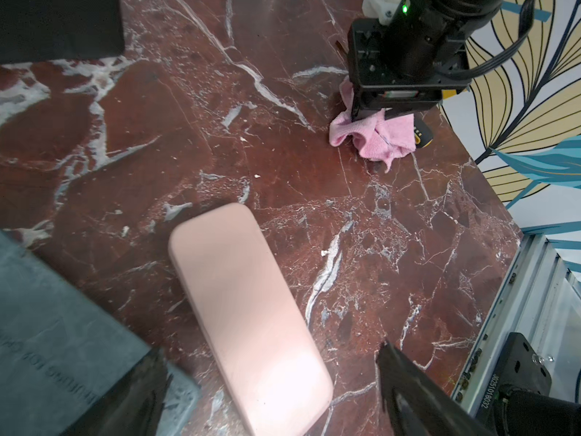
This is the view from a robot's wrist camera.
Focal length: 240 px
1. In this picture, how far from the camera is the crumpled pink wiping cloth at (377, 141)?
I'd say 30 cm.
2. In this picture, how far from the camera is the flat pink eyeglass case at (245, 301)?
I'd say 18 cm.
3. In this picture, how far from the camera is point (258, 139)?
I'd say 26 cm.
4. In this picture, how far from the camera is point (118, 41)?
I'd say 20 cm.
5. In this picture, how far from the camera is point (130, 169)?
I'd say 20 cm.
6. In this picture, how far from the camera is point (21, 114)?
I'd say 17 cm.
